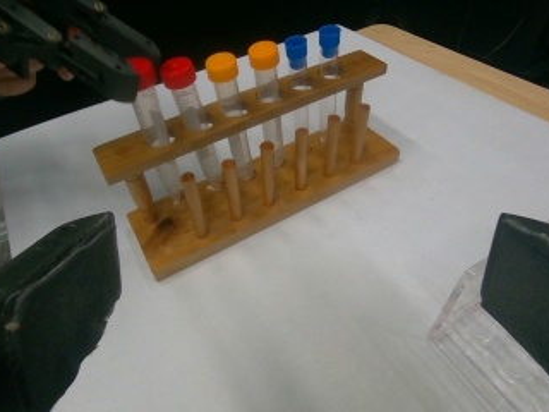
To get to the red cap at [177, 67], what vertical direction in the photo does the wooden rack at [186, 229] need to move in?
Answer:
Up.
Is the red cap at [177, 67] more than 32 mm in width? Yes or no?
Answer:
No.
